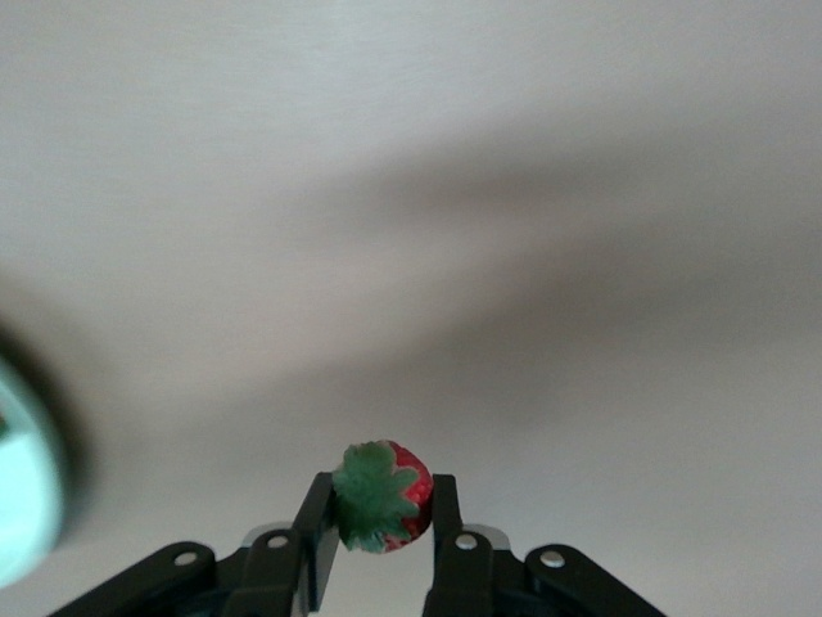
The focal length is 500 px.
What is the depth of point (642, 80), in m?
0.192
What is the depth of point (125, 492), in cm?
28.2
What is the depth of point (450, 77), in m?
0.195
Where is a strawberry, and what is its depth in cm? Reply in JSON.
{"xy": [383, 495], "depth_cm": 14.0}
